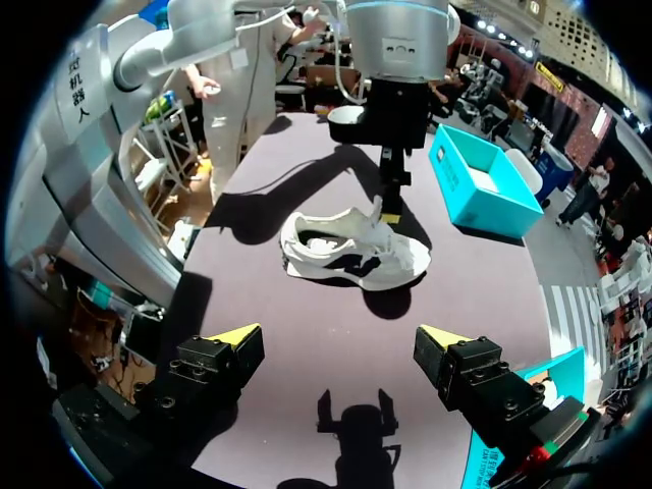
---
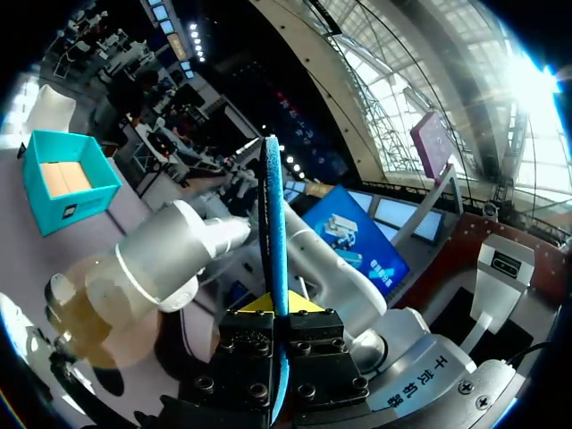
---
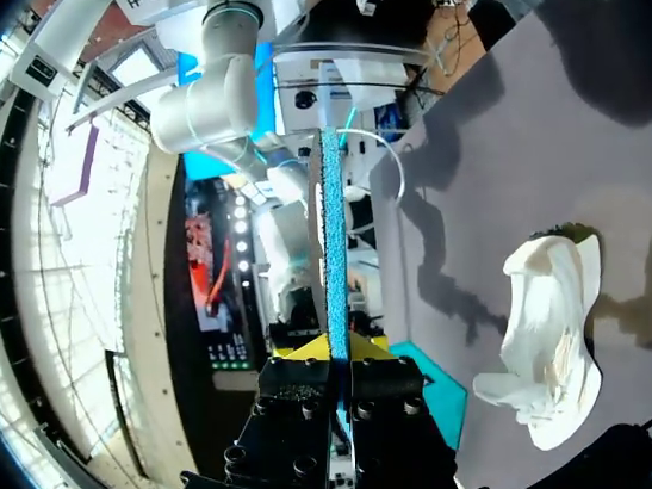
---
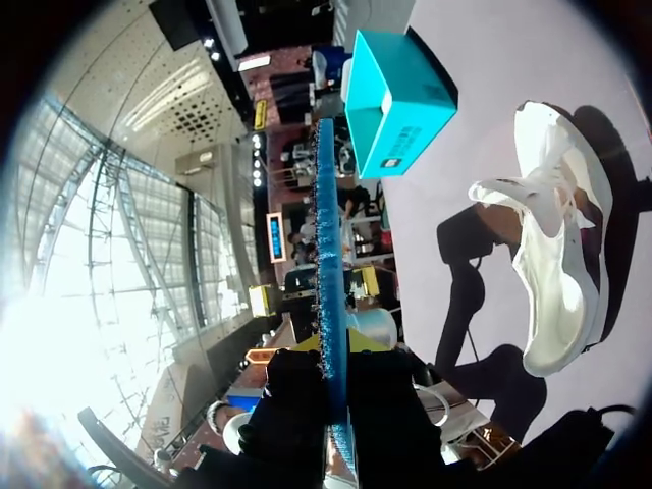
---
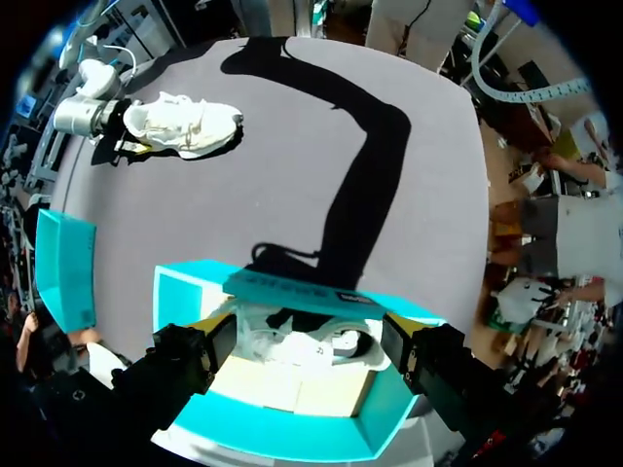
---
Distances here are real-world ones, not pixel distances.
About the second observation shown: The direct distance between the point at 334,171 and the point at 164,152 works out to 4776 mm.
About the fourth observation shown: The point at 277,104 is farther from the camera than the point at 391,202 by 3683 mm.
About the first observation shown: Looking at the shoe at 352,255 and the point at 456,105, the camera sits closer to the shoe at 352,255.
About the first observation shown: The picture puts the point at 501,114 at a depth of 2246 mm.
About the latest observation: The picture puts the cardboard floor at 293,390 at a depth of 323 mm.
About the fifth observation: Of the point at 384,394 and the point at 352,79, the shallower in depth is the point at 384,394.
